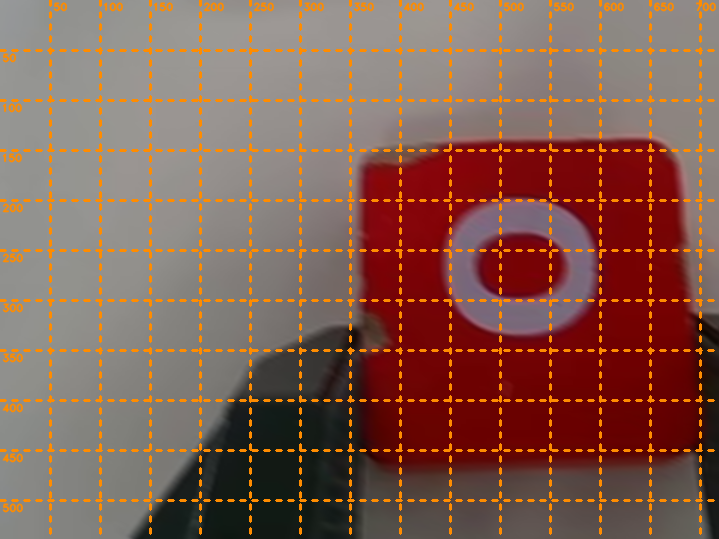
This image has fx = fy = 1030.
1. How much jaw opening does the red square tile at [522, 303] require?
Approx. 31 mm
